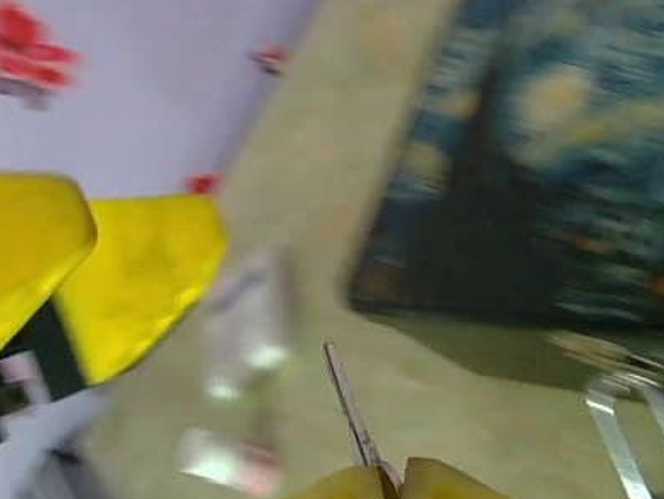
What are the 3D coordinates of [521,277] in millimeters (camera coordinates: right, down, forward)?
(63, 9, 212)

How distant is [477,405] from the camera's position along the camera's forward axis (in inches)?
12.20

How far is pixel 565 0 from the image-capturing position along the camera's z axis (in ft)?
0.855

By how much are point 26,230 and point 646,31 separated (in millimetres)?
205

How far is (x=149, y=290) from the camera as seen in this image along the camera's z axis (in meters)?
0.192

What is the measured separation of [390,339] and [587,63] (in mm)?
198

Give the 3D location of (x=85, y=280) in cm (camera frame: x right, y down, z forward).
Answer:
(-7.1, 0.9, 19.5)

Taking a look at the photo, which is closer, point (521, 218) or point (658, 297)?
point (658, 297)

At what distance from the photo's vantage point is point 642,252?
18.2cm

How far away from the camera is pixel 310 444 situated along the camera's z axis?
1.280 ft

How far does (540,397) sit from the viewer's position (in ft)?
0.939

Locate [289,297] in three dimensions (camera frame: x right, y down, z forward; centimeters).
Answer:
(-3.0, 3.5, 48.1)

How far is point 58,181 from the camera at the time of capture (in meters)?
0.123

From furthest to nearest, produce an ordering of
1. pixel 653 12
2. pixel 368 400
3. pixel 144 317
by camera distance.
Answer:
pixel 368 400 → pixel 653 12 → pixel 144 317

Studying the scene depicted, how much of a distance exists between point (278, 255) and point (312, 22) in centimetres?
32.0

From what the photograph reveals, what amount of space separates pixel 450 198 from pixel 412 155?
42mm

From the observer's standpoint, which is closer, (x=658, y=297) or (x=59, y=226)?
(x=59, y=226)

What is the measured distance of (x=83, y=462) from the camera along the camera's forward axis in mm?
623

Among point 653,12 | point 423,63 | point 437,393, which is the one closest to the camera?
point 653,12

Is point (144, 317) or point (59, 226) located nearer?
point (59, 226)

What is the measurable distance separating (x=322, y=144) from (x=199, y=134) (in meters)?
0.250

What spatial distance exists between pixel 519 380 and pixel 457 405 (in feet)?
0.124

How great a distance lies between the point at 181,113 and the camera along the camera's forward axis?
0.746 metres
